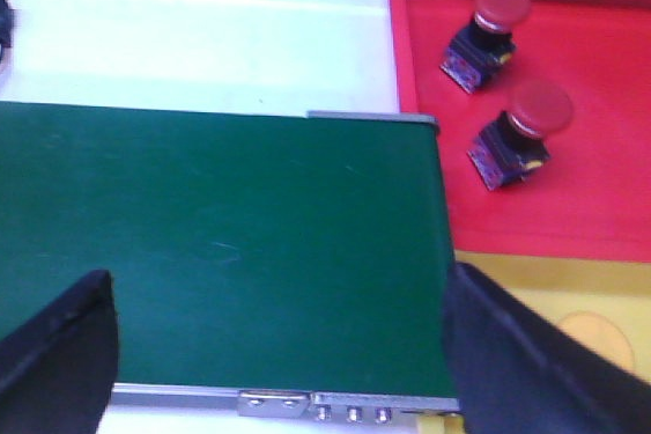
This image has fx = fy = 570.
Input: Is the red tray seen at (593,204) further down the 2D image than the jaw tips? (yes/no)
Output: no
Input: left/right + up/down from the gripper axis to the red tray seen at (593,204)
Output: right 21.2 cm, then down 10.0 cm
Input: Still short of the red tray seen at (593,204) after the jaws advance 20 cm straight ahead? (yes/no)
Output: yes
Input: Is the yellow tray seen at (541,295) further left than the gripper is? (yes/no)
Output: no
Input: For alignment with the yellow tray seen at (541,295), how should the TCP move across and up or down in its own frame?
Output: right 16.0 cm, then down 13.7 cm
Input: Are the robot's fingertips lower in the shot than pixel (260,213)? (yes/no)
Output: yes
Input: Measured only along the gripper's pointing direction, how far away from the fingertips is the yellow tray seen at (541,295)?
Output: approx. 20.8 cm
